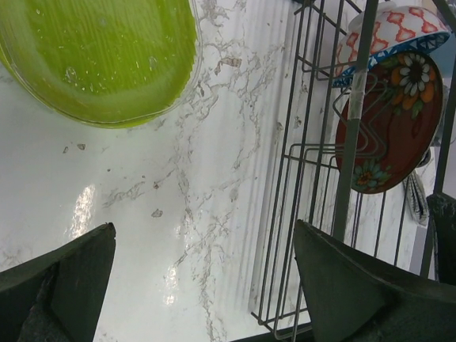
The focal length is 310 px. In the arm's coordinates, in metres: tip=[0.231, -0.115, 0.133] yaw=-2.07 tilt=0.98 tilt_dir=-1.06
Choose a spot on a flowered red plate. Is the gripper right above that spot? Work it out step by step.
Flowered red plate: pixel (402, 107)
Spot straight below the gripper: (107, 203)
Gap right in the image: about 0.289 m
Gap up in the image: about 0.090 m
Image right, in the arm's axes = (cos(yaw), sin(yaw)) = (cos(-2.07), sin(-2.07)) = (-0.479, -0.878)
Image up, in the arm's axes = (-sin(yaw), cos(yaw)) = (0.878, -0.479)
Move = gap right * image right + gap up * image up = 0.289 * (-0.479, -0.878) + 0.090 * (0.878, -0.479) = (-0.059, -0.297) m
New position = tip + move = (0.231, -0.115) + (-0.059, -0.297) = (0.172, -0.412) m
Distance to move = sqrt((-0.059)^2 + (-0.297)^2) = 0.303 m
Lined up (within 0.02 m)? 0.303 >= 0.02, so no
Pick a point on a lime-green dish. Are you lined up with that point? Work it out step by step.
Lime-green dish: pixel (112, 63)
Spot straight below the gripper: (107, 203)
Gap right in the image: about 0.004 m
Gap up in the image: about 0.106 m
Image right, in the arm's axes = (cos(yaw), sin(yaw)) = (cos(-2.07), sin(-2.07)) = (-0.479, -0.878)
Image up, in the arm's axes = (-sin(yaw), cos(yaw)) = (0.878, -0.479)
Move = gap right * image right + gap up * image up = 0.004 * (-0.479, -0.878) + 0.106 * (0.878, -0.479) = (0.091, -0.054) m
New position = tip + move = (0.231, -0.115) + (0.091, -0.054) = (0.322, -0.169) m
Distance to move = sqrt(0.091^2 + (-0.054)^2) = 0.106 m
Lined up (within 0.02 m)? 0.106 >= 0.02, so no
